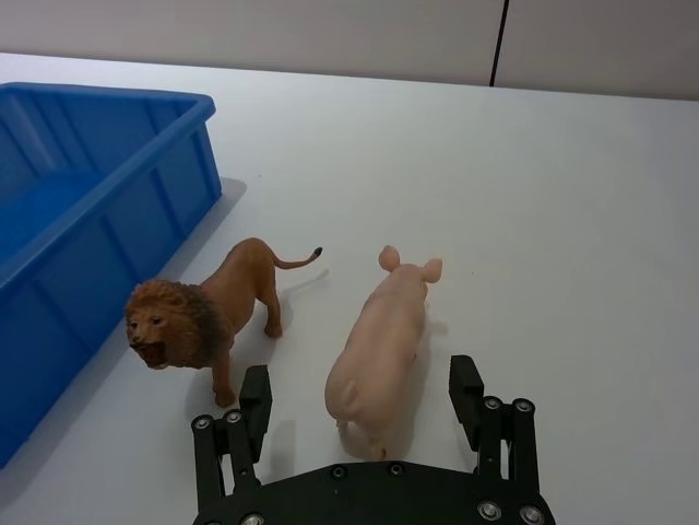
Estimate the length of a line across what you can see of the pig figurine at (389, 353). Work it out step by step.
Real size ≈ 3.0 cm
Edge pixels: (346, 342), (414, 360)
Apparent size = sqrt((414 - 346)^2 + (360 - 342)^2) = 70 px
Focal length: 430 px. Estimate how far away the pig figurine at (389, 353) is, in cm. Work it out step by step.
Distance from the camera = focal length * real size / apparent size = 430 * 3.0 / 70 = 18.4 cm
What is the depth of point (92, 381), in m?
0.214
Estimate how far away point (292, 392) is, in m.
0.209
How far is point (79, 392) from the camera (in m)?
0.210
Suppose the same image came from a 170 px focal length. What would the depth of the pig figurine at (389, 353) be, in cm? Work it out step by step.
Distance from the camera = focal length * real size / apparent size = 170 * 3.0 / 70 = 7.3 cm
